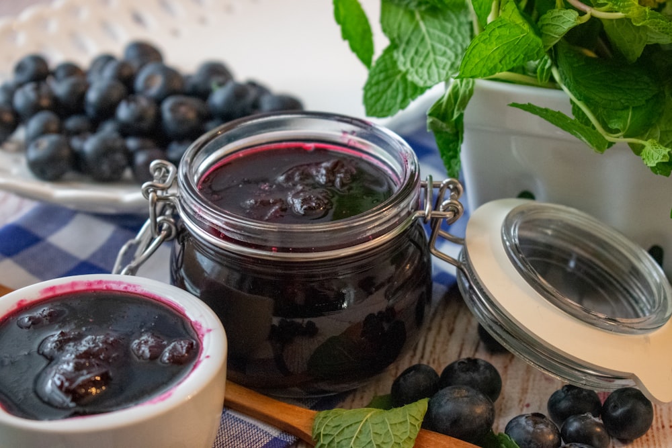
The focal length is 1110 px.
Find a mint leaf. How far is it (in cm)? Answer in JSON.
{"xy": [604, 80], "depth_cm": 37.1}
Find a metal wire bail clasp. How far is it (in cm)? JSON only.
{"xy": [155, 220], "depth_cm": 36.5}
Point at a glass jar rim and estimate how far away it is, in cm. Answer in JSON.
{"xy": [300, 234], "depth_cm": 32.9}
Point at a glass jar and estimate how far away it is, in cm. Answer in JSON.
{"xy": [305, 265], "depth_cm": 33.4}
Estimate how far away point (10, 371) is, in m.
0.307
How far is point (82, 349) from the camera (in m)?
0.307
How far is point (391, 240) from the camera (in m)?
0.348
